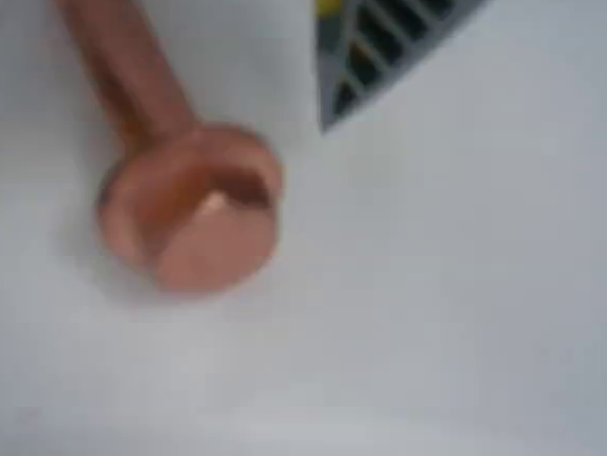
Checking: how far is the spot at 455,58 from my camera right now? about 0.126 m
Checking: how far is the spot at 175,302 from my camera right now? about 0.154 m
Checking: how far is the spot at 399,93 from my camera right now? about 0.130 m
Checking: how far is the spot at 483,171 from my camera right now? about 0.141 m
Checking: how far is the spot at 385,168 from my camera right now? about 0.139 m
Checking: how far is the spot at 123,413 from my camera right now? about 0.173 m
